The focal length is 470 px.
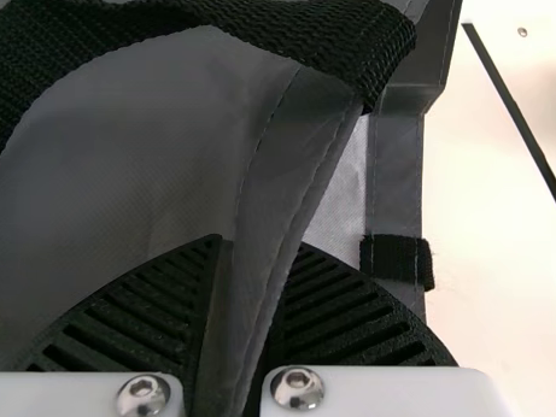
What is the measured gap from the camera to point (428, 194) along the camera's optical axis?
1.536 ft

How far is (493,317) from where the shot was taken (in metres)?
0.441

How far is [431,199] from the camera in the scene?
46.6 centimetres

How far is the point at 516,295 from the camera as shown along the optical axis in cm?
45.7

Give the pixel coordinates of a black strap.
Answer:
(183, 16)

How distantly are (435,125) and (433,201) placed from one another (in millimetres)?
91

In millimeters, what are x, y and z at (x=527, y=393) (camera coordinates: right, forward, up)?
(227, 423, -168)

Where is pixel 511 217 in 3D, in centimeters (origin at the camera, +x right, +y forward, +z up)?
(24.6, 49.0, -0.9)

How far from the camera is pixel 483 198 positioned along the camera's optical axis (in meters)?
0.488

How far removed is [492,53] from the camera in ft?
1.883

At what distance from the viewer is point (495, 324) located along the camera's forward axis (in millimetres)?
438

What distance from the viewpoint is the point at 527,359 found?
43.6cm
